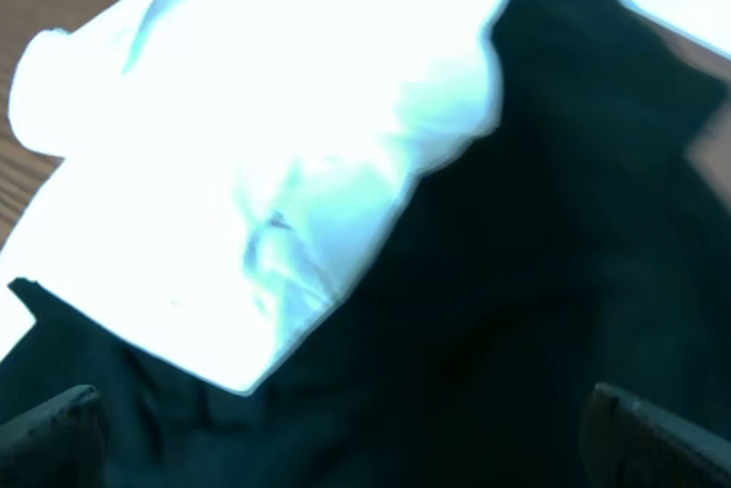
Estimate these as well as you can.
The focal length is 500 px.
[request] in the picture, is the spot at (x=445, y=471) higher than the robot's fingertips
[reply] no
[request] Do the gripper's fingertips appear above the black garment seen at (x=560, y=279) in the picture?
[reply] no
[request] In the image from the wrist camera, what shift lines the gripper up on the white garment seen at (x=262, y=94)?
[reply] 45mm to the left, then 22mm up
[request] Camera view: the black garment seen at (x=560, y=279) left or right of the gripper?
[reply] right
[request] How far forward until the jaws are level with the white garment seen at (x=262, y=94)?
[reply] 207mm
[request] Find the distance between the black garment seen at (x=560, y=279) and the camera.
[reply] 249mm
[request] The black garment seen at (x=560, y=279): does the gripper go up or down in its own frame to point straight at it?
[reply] down
